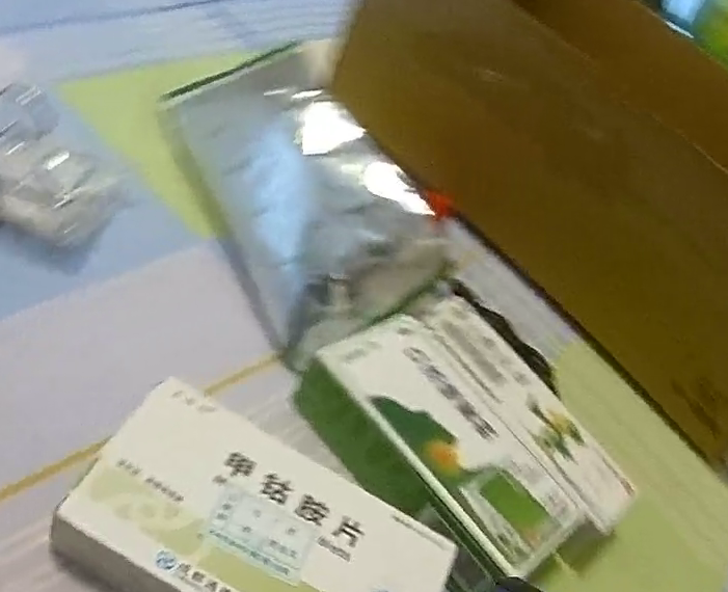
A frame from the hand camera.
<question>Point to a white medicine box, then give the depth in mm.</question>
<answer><263, 541>, 240 mm</answer>
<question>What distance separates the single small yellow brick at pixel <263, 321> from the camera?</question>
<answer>no single small yellow brick in this image</answer>
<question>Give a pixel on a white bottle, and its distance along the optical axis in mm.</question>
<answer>not in this picture</answer>
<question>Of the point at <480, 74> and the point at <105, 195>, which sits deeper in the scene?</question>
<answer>the point at <480, 74></answer>
